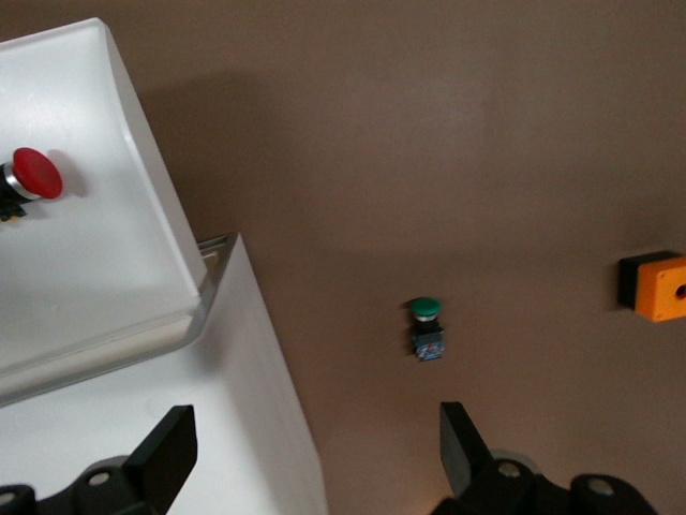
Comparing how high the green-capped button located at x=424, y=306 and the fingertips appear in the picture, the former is higher.
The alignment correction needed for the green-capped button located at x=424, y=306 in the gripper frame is 117 mm to the right and 44 mm down.
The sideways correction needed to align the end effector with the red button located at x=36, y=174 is 203 mm to the left.
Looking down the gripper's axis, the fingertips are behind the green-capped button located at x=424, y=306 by 367 mm.
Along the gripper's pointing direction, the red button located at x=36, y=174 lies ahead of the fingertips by 138 mm.
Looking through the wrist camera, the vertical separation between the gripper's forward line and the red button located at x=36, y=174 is 104 mm up.
